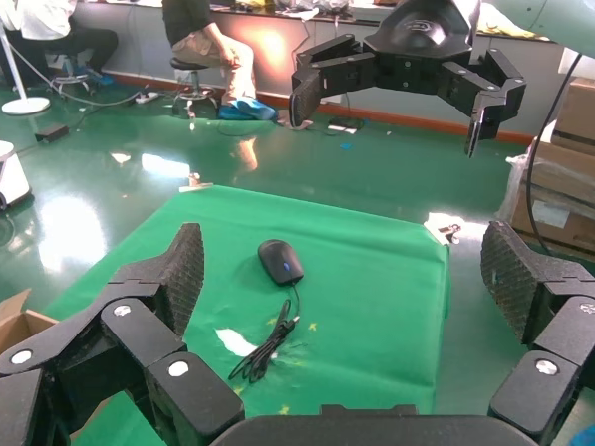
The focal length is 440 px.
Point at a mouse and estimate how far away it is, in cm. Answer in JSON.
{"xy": [280, 262], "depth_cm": 75.6}
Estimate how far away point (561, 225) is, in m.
1.944
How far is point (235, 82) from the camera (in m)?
3.657
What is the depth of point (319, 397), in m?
0.567
